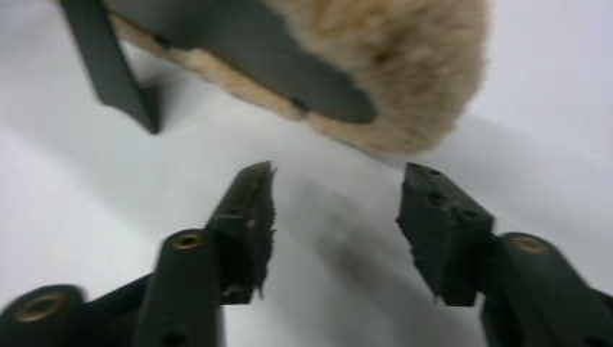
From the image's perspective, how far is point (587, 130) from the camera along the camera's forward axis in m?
0.140

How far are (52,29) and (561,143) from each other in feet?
1.039

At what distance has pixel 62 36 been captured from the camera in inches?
8.49

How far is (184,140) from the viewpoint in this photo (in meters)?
0.166

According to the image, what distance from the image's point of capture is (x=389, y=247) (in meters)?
0.130

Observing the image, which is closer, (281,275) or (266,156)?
(281,275)

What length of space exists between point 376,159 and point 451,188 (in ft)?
0.222

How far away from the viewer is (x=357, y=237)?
133mm

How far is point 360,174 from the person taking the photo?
5.73 inches

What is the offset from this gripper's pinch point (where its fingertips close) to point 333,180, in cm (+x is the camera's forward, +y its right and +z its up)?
(3.4, 0.4, 0.3)

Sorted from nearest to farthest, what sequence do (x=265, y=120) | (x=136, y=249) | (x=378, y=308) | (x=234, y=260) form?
(x=234, y=260)
(x=378, y=308)
(x=136, y=249)
(x=265, y=120)

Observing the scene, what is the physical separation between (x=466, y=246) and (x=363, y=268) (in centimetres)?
6.4

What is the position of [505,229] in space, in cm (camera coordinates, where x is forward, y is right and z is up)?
(12.7, 8.1, -2.3)

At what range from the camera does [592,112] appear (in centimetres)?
14.3

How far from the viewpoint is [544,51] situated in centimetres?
16.0

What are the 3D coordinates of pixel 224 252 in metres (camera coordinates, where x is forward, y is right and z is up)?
(0.074, -0.019, -0.019)

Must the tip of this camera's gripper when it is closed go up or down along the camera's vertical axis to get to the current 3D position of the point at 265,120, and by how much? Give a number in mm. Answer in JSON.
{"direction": "up", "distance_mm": 34}

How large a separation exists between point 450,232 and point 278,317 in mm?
82

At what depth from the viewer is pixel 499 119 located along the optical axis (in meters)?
0.148

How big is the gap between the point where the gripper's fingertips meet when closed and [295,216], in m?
0.034

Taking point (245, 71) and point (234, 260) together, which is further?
point (245, 71)

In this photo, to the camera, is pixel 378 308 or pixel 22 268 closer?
pixel 378 308

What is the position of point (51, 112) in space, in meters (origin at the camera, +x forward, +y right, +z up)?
(0.187, -0.153, 0.037)

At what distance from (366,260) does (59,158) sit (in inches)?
6.74

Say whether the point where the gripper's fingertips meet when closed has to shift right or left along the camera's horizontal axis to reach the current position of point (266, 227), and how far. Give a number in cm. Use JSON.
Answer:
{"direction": "left", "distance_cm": 2.0}

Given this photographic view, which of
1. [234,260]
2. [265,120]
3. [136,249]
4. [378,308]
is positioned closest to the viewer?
[234,260]

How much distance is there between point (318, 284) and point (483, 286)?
7.1 cm
